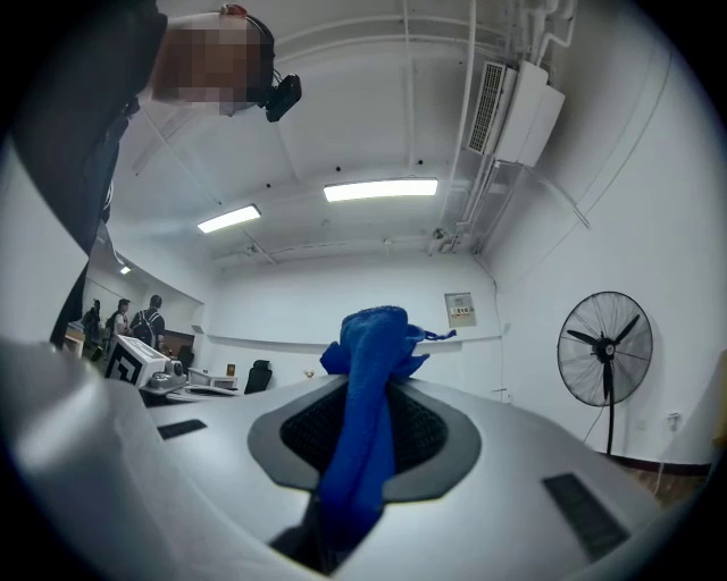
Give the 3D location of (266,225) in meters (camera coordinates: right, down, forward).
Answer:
(-1.748, -1.148, 2.636)

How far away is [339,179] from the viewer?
6.757 feet

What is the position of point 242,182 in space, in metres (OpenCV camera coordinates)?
(-1.823, -1.601, 1.942)

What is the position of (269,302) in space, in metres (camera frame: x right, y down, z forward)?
(-1.817, 0.214, 2.962)

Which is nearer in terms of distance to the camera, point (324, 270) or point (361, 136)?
point (361, 136)

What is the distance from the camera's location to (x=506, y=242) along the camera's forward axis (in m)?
2.051

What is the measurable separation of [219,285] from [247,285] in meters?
0.983

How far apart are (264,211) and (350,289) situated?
1.922 meters

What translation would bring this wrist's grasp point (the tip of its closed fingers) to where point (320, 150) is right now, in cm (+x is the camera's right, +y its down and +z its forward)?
(-55.2, -176.8, 160.3)

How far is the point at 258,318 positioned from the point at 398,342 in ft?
11.375

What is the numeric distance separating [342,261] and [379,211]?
3.635ft

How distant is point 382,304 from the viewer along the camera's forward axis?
8.696 ft

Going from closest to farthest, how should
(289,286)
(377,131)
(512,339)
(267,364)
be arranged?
(377,131)
(512,339)
(267,364)
(289,286)

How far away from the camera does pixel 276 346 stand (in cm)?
269.8

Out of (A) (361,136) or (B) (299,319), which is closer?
(A) (361,136)

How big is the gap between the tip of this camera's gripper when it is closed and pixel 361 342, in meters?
0.021

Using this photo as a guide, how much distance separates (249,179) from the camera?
6.337 feet

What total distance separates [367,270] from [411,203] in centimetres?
128.7

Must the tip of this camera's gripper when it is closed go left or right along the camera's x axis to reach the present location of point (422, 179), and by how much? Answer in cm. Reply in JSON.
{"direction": "right", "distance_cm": 56.1}

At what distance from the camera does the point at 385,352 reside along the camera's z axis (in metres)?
0.104

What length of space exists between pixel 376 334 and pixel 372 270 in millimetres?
2828

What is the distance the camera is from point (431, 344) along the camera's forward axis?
2379 mm

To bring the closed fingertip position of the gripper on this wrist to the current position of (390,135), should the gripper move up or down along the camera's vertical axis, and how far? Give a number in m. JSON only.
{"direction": "up", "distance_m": 1.833}

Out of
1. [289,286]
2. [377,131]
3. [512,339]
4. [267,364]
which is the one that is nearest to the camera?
[377,131]

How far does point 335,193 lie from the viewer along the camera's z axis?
5.486 feet

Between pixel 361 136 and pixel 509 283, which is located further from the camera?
pixel 509 283

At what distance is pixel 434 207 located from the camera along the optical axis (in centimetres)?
231.3
